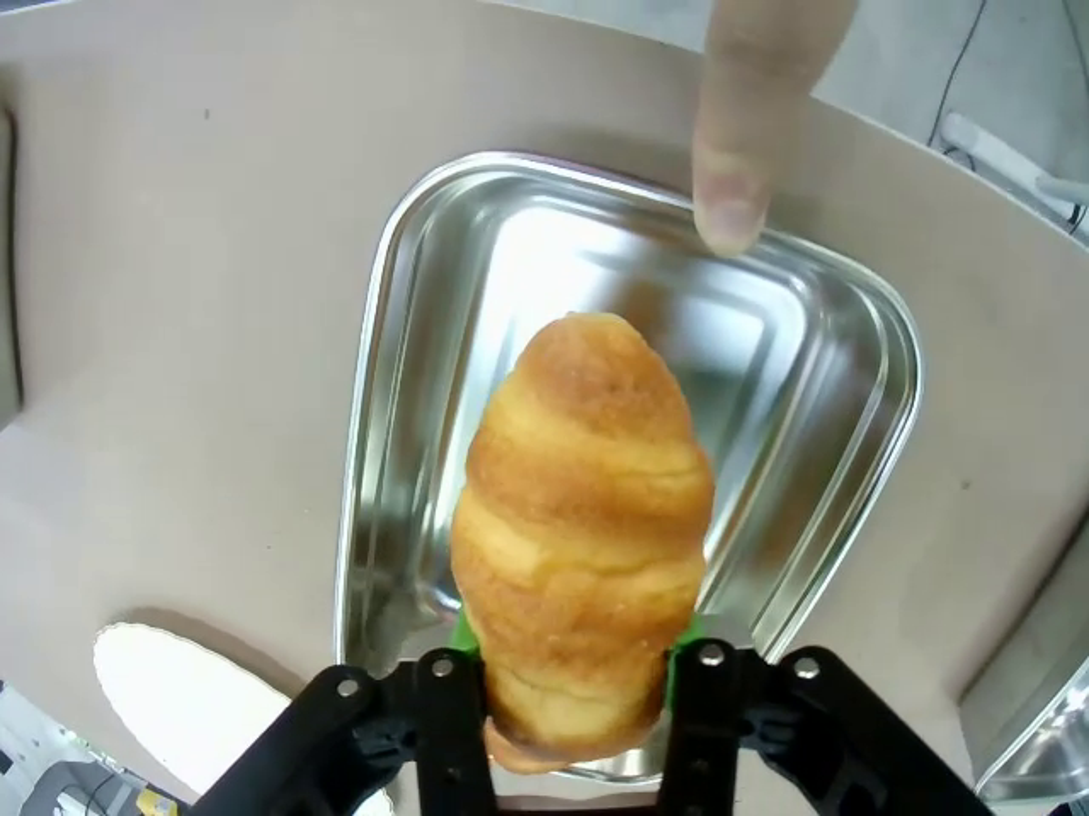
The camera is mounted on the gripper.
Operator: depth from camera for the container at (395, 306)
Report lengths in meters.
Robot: Roughly 0.137m.
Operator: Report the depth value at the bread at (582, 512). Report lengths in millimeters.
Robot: Roughly 98mm.
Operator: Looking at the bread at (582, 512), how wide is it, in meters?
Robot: Roughly 0.046m.
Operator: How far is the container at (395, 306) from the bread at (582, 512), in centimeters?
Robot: Roughly 7.0cm.
